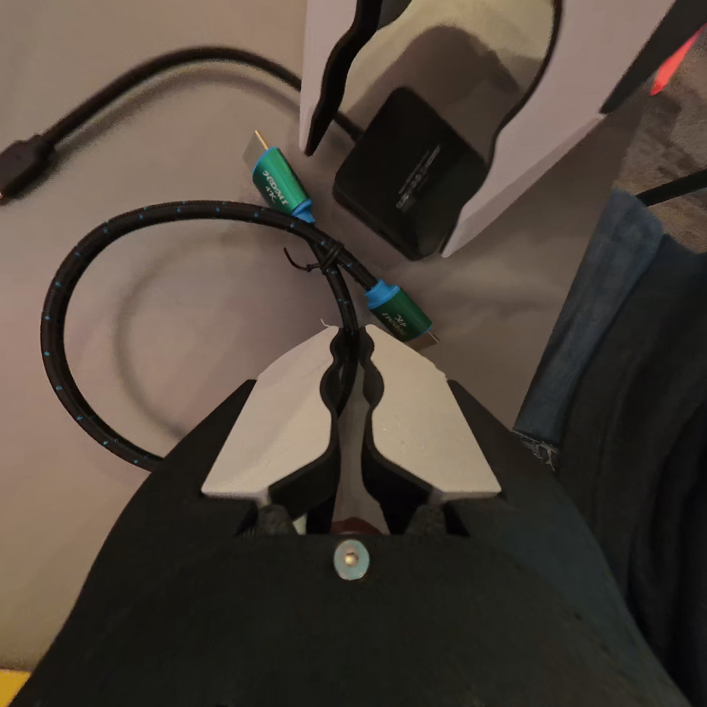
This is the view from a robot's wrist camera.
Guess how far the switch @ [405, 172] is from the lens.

approx. 14.6 centimetres

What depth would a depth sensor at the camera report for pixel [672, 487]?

approx. 17.5 centimetres

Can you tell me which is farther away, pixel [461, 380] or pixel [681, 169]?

pixel [681, 169]

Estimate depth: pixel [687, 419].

approx. 17.9 centimetres

